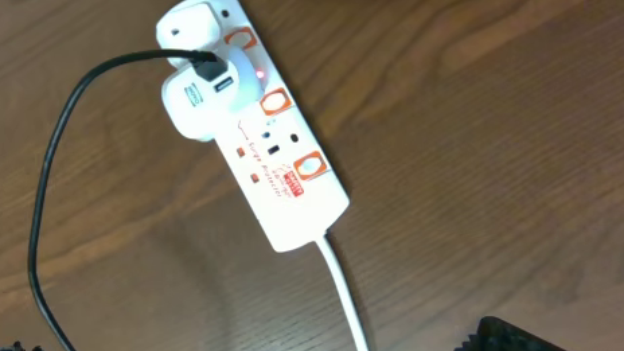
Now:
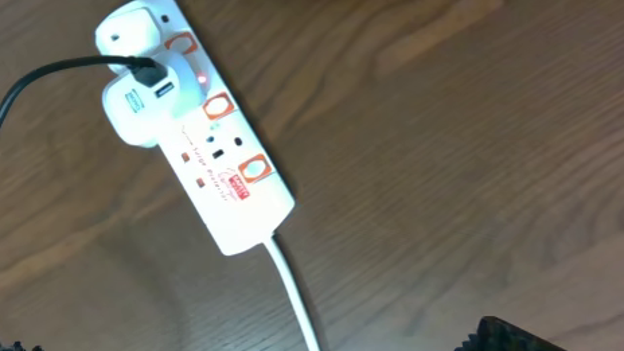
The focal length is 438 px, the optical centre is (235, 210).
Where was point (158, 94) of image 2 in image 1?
[217, 89]
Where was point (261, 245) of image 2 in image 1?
[313, 243]
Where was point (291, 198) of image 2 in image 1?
[345, 197]
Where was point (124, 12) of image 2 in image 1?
[185, 7]
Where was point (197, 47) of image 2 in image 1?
[256, 42]
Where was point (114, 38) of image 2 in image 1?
[175, 32]
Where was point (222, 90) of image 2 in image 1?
[280, 86]
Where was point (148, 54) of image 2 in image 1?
[209, 48]
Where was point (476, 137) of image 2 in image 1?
[548, 140]
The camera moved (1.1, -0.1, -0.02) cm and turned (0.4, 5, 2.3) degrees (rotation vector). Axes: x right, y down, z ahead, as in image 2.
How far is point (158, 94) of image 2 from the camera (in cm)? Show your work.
In image 1: (217, 89)
Lens distortion: small
Without the rotation = (217, 89) rotated by (-0.4, -5, -2.3) degrees = (174, 93)
Disparity in x = 174 - 158 = 16 px
Pixels from centre = 174 - 235 = -61 px
Depth = (focal length * move right - pixels from centre * move ahead) / disparity = (438 * 1.1 - (-61) * (-0.02)) / 16 = (481.8 - 1.22) / 16 = 480.58 / 16 = 30.0 cm
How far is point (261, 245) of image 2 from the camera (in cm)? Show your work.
In image 1: (313, 243)
Lens distortion: small
Without the rotation = (313, 243) rotated by (-0.4, -5, -2.3) degrees = (275, 243)
Disparity in x = 275 - 261 = 14 px
Pixels from centre = 275 - 235 = 40 px
Depth = (focal length * move right - pixels from centre * move ahead) / disparity = (438 * 1.1 - 40 * (-0.02)) / 14 = (481.8 - (-0.8)) / 14 = 482.6 / 14 = 34.5 cm
